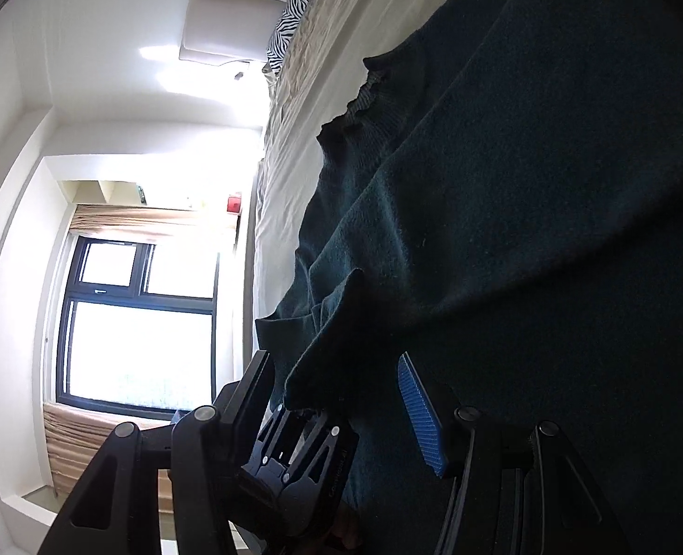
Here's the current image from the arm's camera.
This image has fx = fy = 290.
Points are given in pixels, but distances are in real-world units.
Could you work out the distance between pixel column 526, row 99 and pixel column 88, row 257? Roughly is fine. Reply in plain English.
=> It's about 331 centimetres.
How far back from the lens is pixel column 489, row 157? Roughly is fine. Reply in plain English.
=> About 11 centimetres from the camera.
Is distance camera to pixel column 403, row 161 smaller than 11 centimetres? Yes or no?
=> no
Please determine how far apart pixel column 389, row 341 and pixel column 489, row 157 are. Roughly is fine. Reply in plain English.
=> Just about 12 centimetres.
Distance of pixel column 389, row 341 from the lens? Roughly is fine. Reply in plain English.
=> 18 centimetres from the camera.
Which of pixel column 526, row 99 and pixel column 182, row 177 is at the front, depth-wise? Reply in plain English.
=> Pixel column 526, row 99 sits closer.
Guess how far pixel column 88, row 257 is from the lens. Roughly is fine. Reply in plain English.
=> I'd say 207 centimetres.
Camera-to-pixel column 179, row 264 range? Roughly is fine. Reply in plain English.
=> Close to 250 centimetres.
